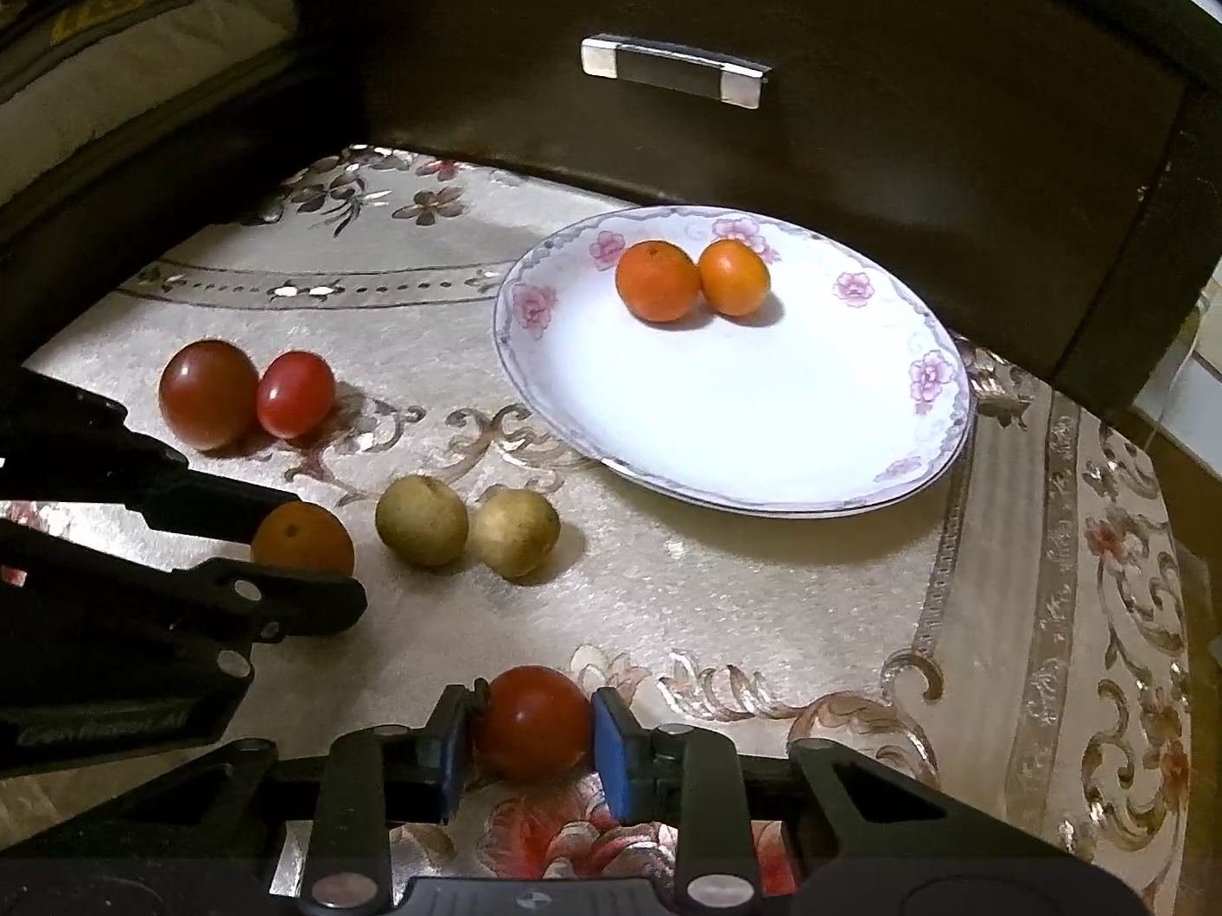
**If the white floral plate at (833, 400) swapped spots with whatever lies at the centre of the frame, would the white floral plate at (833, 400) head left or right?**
Left

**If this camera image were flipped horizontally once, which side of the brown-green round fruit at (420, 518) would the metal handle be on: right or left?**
Left

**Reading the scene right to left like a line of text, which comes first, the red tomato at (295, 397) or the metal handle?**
The metal handle

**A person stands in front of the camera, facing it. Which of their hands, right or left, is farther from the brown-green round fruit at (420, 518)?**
Left

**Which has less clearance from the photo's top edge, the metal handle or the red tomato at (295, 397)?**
The metal handle

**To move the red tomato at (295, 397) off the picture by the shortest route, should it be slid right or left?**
Left

